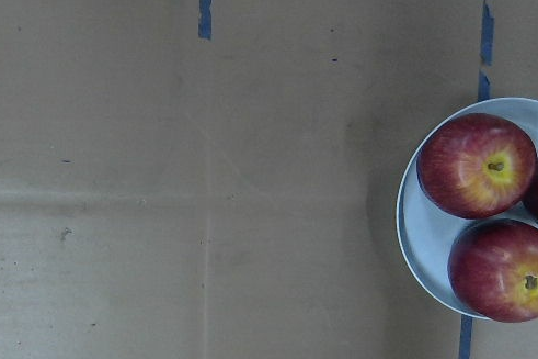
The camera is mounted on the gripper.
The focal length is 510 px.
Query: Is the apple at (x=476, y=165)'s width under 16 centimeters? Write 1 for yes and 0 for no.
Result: 1
